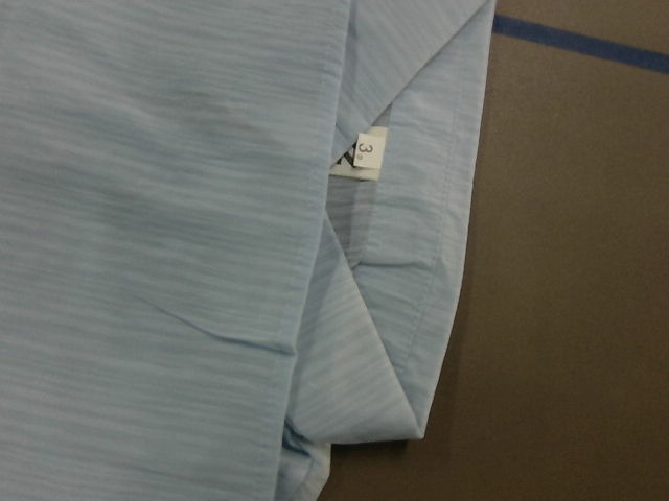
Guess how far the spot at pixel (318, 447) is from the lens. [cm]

Roughly 18.4 centimeters.

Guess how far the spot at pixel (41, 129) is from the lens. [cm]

Roughly 19.9 centimeters.

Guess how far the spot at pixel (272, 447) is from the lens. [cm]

Roughly 18.0 centimeters.

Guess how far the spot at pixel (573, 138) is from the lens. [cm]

Roughly 21.7 centimeters.

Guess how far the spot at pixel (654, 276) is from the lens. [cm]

Roughly 20.7 centimeters.

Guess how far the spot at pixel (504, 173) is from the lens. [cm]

Roughly 21.2 centimeters.

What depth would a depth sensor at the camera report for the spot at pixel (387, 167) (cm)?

Roughly 20.7 centimeters.

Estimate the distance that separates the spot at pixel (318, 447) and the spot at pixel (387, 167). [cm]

Roughly 11.7 centimeters.

